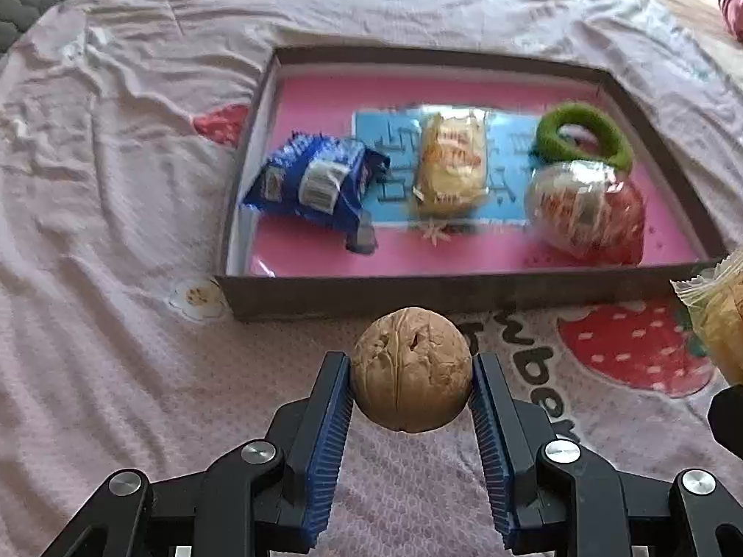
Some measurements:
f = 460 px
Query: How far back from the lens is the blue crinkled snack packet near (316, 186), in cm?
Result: About 24.4 cm.
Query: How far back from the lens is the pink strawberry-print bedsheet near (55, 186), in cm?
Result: About 25.5 cm.
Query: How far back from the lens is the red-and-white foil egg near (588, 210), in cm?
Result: About 23.2 cm.
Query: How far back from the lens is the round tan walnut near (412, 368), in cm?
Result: About 10.6 cm.
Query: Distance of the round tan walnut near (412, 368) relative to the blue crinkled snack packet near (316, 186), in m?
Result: About 0.161 m.
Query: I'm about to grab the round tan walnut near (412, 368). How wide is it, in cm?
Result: About 3.1 cm.
